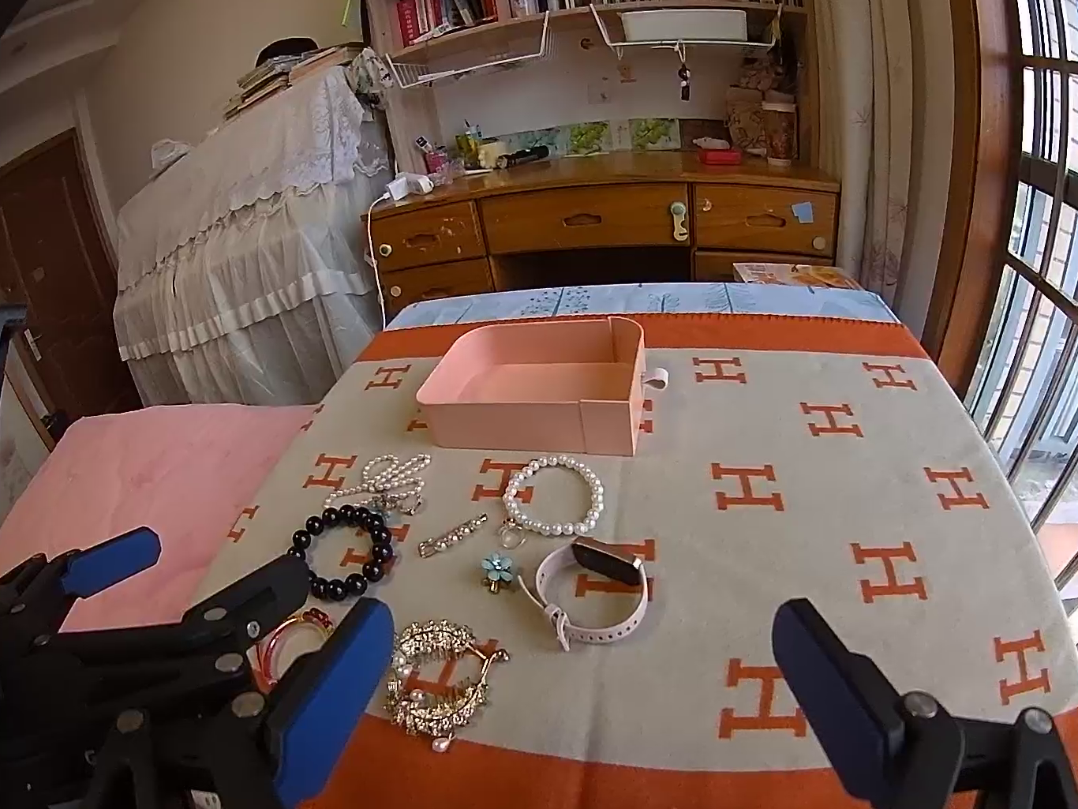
(1) how wide would u say the white watch at 588,553 is
Solution: For the white watch at 588,553, the width is 60 mm.
(2) ok so the pink quilt at 180,471 and the wooden dresser at 662,215, which one is further away from the camera in this shot
Solution: Of the two, the pink quilt at 180,471 and the wooden dresser at 662,215, the farther is the wooden dresser.
(3) How far is the pink box at 544,386 from me, looking through this camera?
Solution: From the viewpoint of this photo, the pink box at 544,386 is 436 mm away.
